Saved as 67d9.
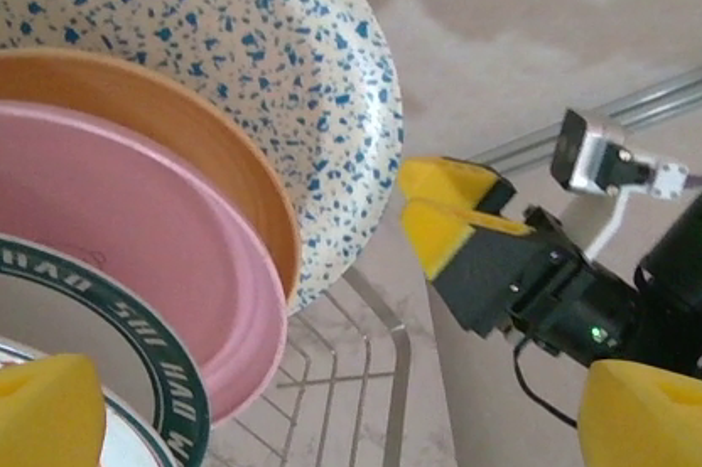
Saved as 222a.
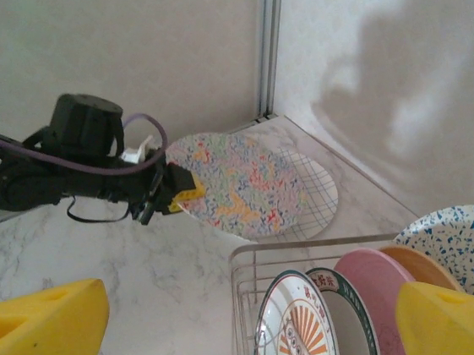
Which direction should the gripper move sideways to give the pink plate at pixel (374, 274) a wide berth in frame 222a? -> left
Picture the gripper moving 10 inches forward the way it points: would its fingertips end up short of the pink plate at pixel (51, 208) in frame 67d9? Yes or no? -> no
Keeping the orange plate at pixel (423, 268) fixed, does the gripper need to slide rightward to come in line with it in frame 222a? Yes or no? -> yes
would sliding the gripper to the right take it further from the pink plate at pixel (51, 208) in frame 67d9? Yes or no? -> yes
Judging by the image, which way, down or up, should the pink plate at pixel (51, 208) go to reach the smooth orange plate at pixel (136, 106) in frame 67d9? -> up
